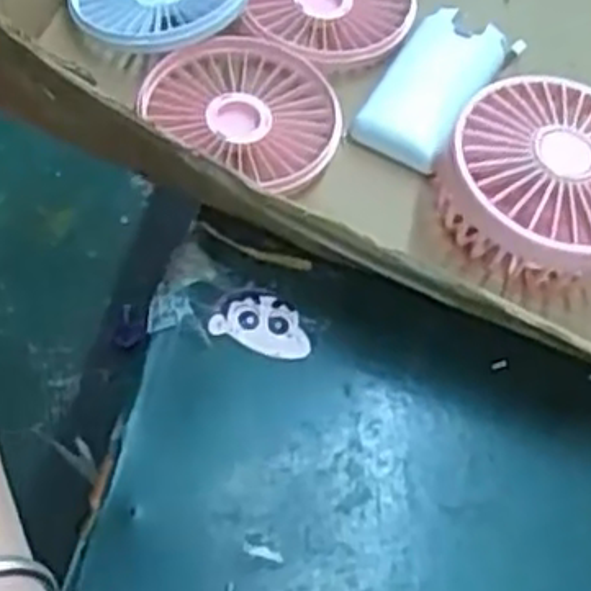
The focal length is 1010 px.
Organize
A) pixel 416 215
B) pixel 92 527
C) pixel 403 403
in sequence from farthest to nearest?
1. pixel 416 215
2. pixel 403 403
3. pixel 92 527

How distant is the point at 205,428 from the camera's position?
37.8 centimetres

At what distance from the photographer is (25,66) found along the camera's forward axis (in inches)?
15.53

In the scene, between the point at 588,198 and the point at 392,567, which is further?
the point at 588,198

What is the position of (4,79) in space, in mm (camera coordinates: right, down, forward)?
(-122, -90, 408)

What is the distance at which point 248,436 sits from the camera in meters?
0.380

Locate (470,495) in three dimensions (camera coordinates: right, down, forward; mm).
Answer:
(63, 72, 381)

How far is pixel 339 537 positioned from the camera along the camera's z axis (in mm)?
366

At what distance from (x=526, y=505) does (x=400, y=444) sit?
49mm

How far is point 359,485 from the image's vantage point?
37.6cm

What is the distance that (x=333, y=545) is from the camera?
36.4cm

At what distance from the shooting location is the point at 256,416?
38.4 cm

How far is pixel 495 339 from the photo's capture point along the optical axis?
41.4 centimetres

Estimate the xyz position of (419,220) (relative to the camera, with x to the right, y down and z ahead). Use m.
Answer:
(0.053, -0.033, 0.439)

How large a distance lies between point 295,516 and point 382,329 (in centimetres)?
8.5

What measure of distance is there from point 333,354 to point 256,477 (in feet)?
0.200

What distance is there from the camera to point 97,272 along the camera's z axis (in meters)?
1.224

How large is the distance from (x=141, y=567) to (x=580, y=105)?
0.256m

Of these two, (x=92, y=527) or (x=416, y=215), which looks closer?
(x=92, y=527)

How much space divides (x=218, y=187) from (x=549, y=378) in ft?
0.494

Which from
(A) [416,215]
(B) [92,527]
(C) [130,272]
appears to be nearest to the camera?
(B) [92,527]

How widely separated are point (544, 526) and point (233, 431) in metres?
0.117

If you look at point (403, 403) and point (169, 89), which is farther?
point (169, 89)
